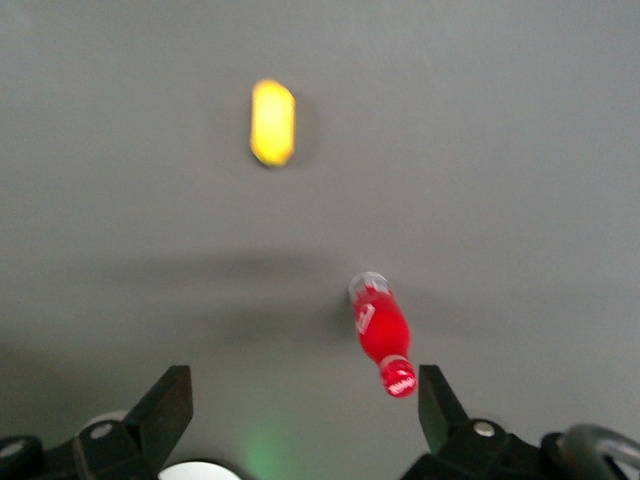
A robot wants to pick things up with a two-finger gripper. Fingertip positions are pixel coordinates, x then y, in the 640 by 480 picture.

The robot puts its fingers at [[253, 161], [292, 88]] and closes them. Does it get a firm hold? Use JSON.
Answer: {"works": true}

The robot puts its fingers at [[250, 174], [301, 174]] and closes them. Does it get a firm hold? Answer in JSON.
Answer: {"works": false, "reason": "misses"}

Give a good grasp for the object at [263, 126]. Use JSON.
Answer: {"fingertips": [[245, 123], [302, 129]]}

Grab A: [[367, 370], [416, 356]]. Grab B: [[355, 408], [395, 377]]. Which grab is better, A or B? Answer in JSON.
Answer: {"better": "A", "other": "finger_hits_object"}

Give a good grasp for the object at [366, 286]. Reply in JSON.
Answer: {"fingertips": [[360, 357], [421, 357]]}

